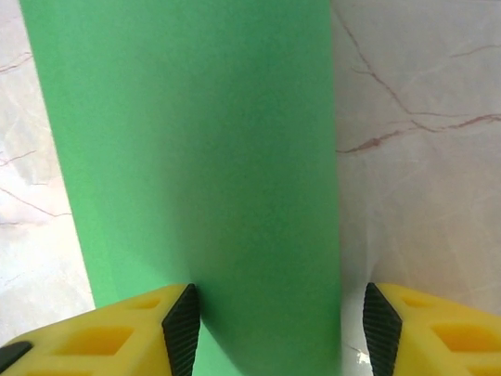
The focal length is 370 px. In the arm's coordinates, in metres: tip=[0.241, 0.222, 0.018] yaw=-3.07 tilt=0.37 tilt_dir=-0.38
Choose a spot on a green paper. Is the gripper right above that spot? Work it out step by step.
Green paper: at (183, 51)
Spot straight below the gripper: (286, 291)
Gap right in the picture ≈ -0.025 m
Gap up in the picture ≈ 0.062 m
Picture right, in the arm's axes = (cos(yaw), sin(yaw)) = (cos(-3.07), sin(-3.07)) = (-0.997, -0.072)
Picture up, in the arm's axes = (-sin(yaw), cos(yaw)) = (0.072, -0.997)
Move = gap right × picture right + gap up × picture up = -0.025 × (-0.997, -0.072) + 0.062 × (0.072, -0.997) = (0.029, -0.060) m
Goal = tip + move = (0.241, 0.222) + (0.029, -0.060) = (0.270, 0.162) m
Length of the move = √(0.029² + (-0.060)²) = 0.067 m
Lined up (within 0.02 m)? 0.067 ≥ 0.02, so no
